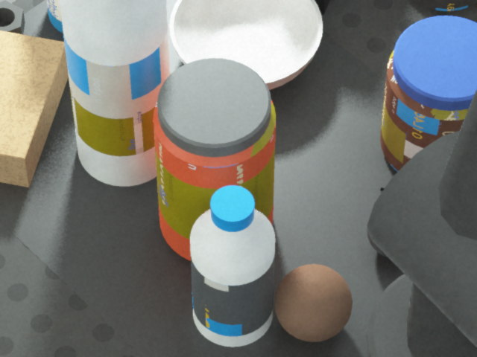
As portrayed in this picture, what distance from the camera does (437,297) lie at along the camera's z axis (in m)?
1.19

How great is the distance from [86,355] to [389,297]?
226 mm

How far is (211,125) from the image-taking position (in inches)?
50.23

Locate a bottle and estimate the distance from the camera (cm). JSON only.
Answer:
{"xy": [232, 269], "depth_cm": 126.8}

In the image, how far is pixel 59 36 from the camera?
1.52 meters

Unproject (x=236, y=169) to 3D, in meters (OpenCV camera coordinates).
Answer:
(-0.001, -0.006, 1.287)

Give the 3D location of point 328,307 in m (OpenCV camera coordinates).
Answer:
(0.064, 0.092, 1.312)

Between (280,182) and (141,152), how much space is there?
0.377ft

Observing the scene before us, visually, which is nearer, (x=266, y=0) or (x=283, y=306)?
(x=283, y=306)

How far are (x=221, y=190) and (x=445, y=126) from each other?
20.2 centimetres

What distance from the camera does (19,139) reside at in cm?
141.2

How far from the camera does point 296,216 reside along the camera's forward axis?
4.651 ft

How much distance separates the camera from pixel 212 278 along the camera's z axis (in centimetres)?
128.0

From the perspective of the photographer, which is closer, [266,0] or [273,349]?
[273,349]

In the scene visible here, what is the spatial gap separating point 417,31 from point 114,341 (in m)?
0.32

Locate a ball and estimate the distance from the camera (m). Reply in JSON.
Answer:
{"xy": [313, 303], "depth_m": 1.311}

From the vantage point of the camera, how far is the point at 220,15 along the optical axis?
1.52m

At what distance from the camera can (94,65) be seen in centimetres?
131.5

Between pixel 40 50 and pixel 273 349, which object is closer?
pixel 273 349
